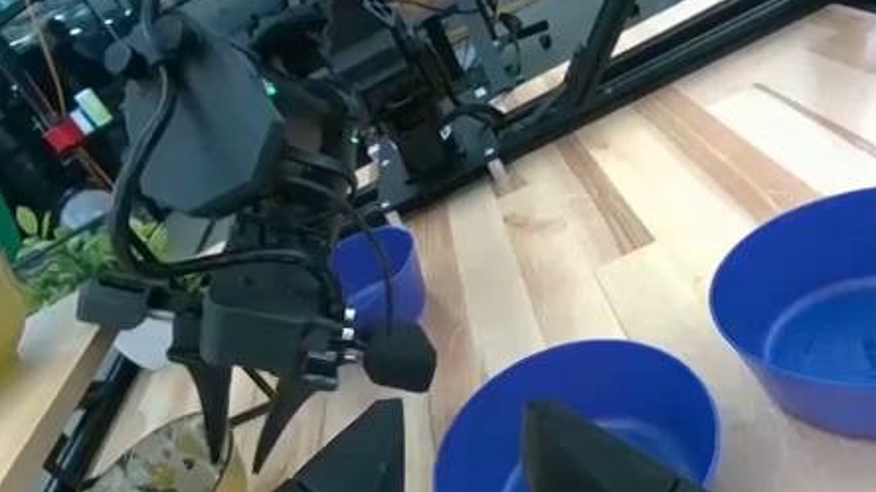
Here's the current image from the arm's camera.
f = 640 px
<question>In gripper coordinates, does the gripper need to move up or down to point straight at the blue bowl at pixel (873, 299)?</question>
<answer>Down.</answer>
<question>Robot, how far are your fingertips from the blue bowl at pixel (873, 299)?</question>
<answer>290 millimeters.</answer>
